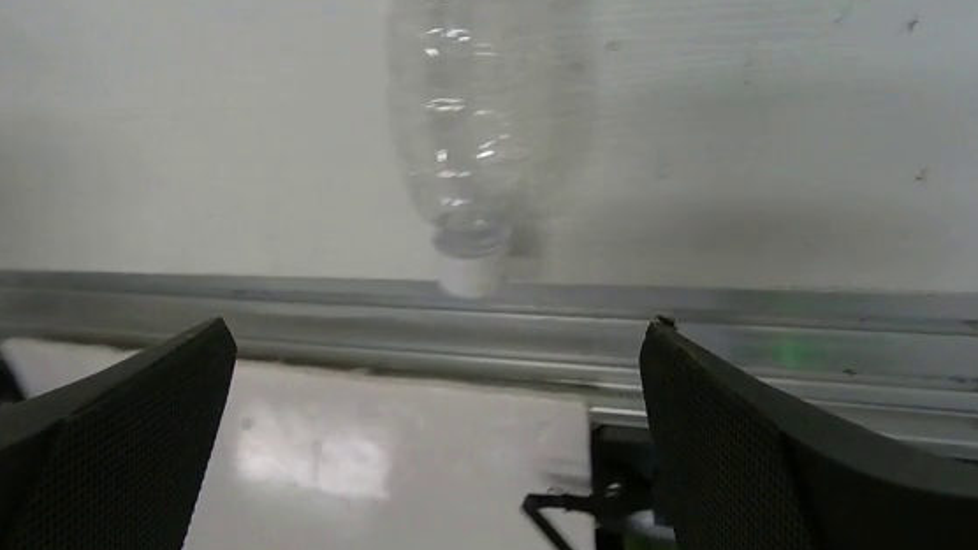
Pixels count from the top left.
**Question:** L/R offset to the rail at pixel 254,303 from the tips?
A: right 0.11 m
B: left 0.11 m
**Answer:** B

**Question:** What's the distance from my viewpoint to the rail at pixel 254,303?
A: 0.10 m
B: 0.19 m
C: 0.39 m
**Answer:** C

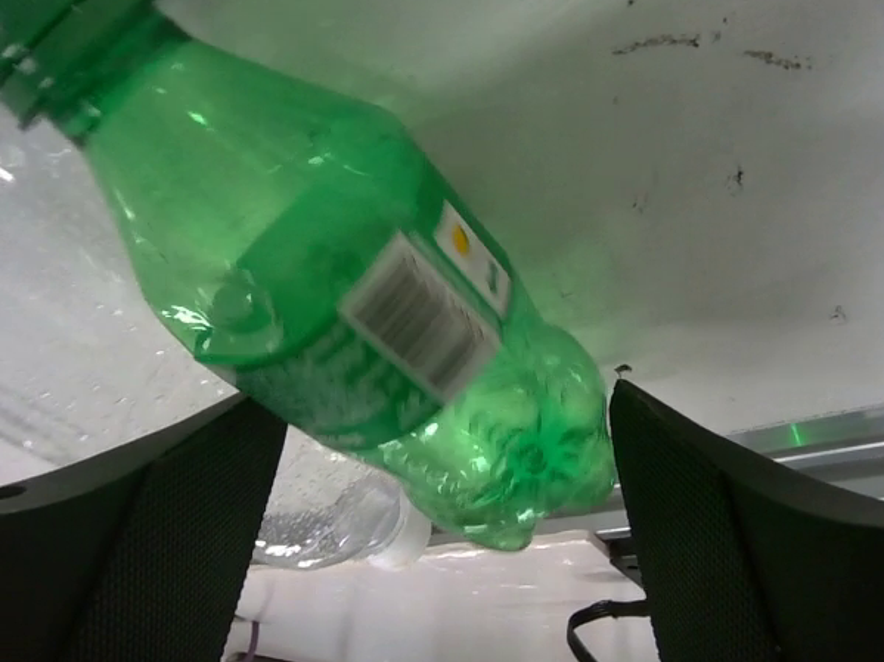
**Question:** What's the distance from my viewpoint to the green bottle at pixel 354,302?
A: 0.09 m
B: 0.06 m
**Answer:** A

